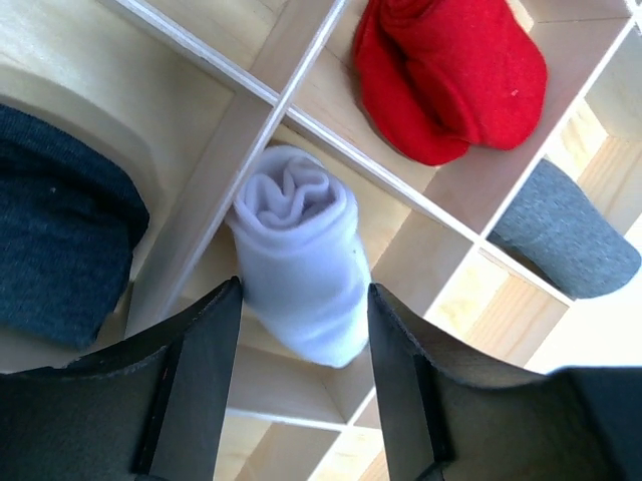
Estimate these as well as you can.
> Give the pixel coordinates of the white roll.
(301,266)
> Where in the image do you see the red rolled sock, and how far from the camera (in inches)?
(451,80), 5.5 inches
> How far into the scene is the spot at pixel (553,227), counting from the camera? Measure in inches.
7.8
